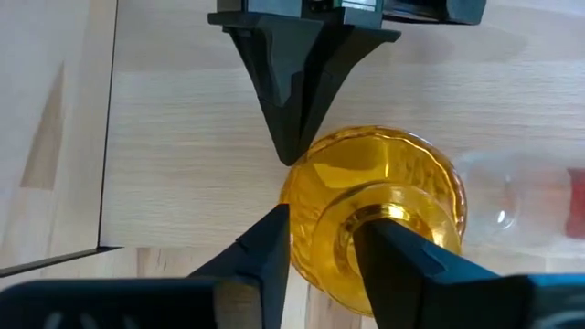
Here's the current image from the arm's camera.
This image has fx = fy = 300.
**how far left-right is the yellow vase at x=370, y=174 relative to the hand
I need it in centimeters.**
right 1.6

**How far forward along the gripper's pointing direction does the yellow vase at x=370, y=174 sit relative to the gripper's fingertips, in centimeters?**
0.7

